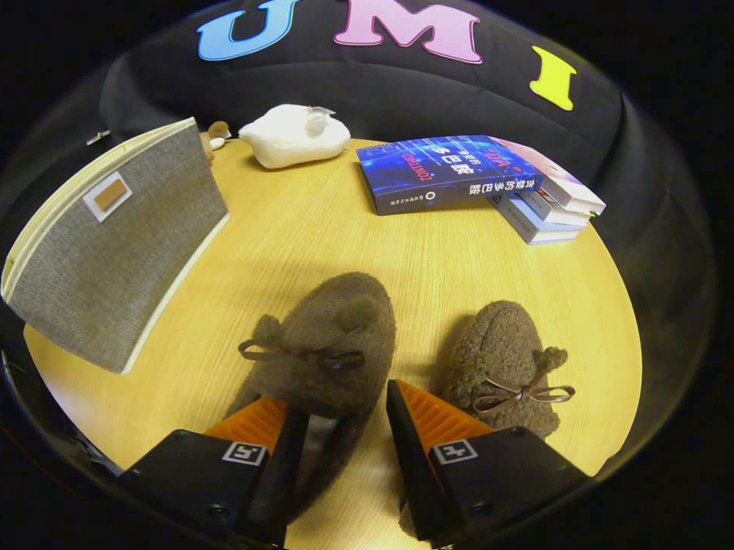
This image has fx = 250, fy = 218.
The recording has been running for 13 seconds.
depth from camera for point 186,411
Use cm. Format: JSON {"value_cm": 15.1}
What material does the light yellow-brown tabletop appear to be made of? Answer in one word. Wood
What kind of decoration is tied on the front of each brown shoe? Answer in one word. Bow
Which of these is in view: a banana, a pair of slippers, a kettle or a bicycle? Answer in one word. Slippers
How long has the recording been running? The recording has been running for 13 seconds.
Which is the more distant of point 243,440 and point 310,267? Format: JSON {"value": "point 310,267"}
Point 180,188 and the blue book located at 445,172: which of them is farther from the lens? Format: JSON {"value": "blue book located at 445,172"}
